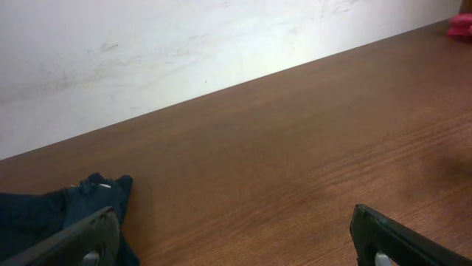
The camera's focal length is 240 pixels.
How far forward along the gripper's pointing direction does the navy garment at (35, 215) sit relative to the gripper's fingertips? ~16 cm
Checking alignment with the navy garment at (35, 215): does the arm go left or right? left
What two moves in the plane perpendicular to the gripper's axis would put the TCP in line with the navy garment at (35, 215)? left 26 cm; down 16 cm
